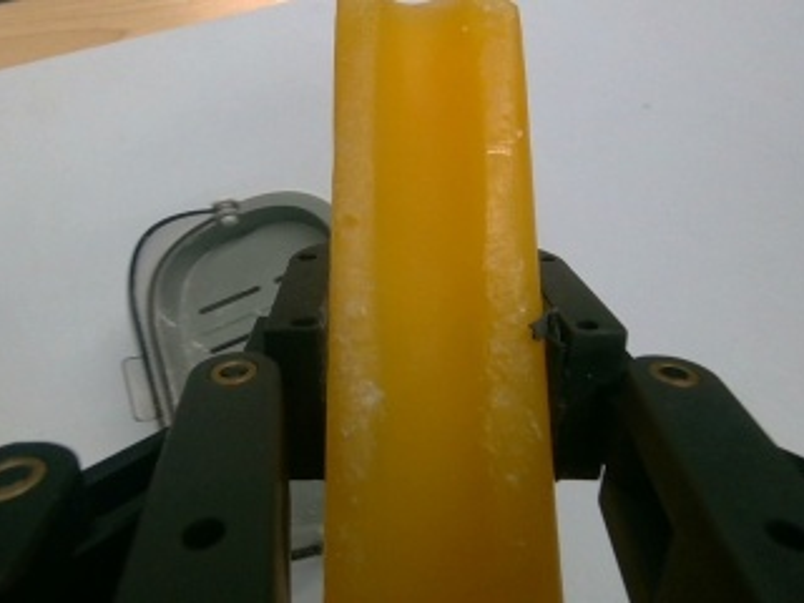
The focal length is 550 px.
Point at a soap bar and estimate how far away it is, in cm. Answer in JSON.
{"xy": [440, 523], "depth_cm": 7.4}
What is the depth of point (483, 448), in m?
0.076
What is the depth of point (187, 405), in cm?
6.9
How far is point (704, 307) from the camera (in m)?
0.265
